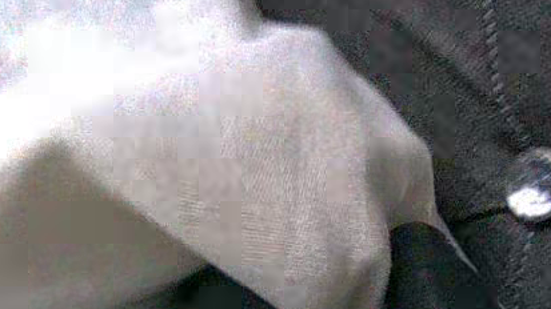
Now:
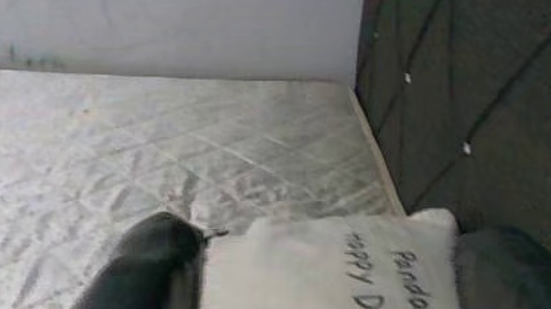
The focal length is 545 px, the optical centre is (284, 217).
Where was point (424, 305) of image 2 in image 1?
out of view
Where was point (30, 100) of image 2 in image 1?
out of view
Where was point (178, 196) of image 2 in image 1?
out of view
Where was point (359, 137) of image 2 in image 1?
out of view
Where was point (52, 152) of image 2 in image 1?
out of view
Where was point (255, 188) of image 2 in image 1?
out of view
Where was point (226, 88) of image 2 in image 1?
out of view
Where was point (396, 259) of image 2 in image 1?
out of view
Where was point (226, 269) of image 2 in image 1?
out of view
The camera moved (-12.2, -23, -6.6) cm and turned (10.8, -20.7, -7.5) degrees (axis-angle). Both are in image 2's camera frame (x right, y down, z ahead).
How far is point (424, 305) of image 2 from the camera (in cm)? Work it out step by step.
Match in image 1: out of view, so can't triangulate
Depth by eye ≈ 44.1 cm
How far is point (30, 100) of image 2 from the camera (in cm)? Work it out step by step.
Match in image 1: out of view, so can't triangulate
Depth by eye ≈ 113.1 cm
